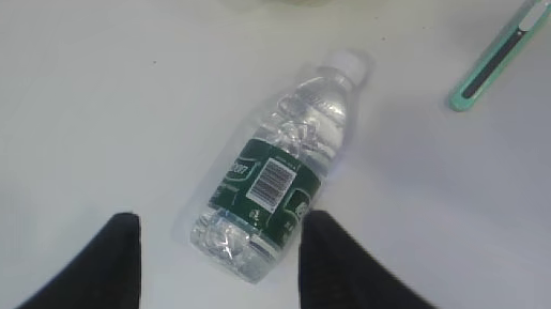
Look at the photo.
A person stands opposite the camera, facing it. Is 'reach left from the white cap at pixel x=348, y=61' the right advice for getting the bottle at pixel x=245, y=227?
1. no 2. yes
1.

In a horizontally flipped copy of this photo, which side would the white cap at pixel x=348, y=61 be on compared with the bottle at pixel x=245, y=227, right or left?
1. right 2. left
2.

